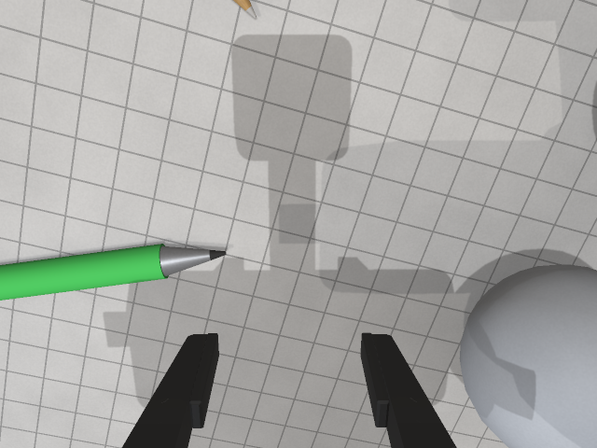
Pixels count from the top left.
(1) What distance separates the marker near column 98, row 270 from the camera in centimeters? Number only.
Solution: 17.4
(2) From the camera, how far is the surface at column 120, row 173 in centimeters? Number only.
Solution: 17.5
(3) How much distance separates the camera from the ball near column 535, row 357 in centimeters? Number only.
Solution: 14.5
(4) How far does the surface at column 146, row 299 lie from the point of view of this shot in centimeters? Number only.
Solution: 19.3
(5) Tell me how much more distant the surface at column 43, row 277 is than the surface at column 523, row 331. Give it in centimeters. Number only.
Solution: 2.4
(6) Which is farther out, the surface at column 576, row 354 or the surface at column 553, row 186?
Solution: surface at column 553, row 186
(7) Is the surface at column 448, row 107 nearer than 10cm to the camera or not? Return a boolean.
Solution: False
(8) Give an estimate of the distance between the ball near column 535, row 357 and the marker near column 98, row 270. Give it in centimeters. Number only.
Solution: 14.2
